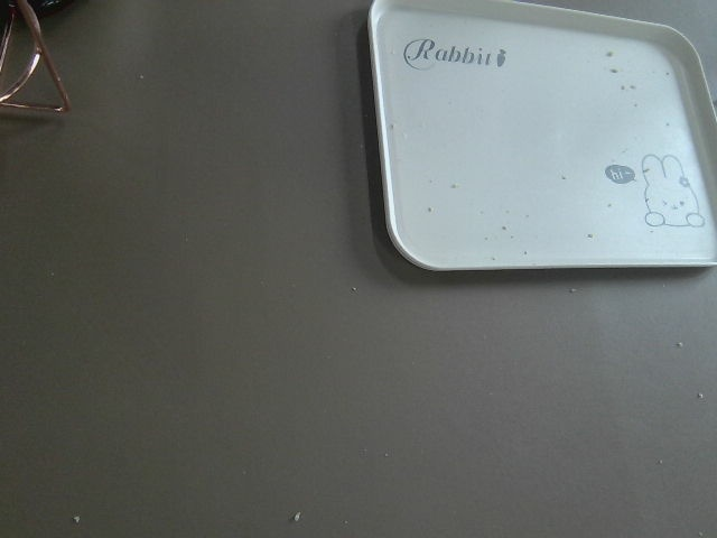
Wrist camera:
depth at the point at <185, 91>: 0.336 metres
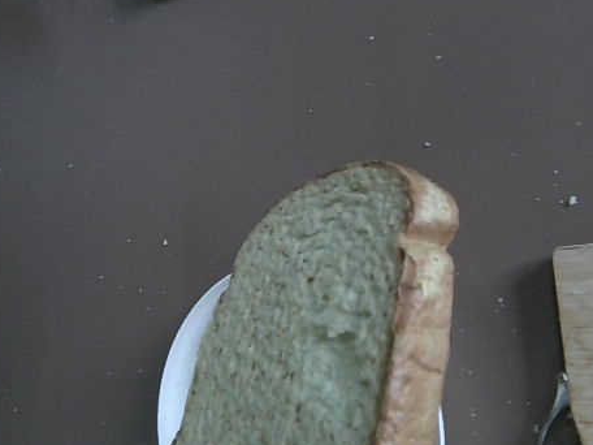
depth at the point at <53, 413>: 0.510 metres
